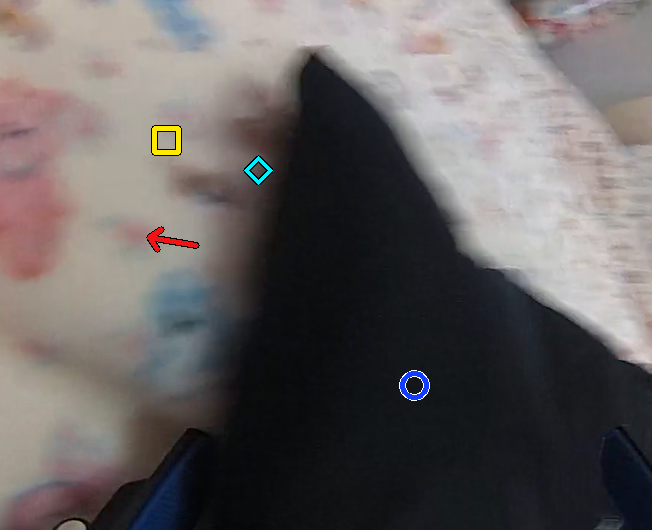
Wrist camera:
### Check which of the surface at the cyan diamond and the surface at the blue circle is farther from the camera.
surface at the cyan diamond

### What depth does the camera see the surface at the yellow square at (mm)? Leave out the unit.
136

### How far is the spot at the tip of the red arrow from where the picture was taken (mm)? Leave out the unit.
117

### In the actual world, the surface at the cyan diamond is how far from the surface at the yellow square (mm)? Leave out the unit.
38

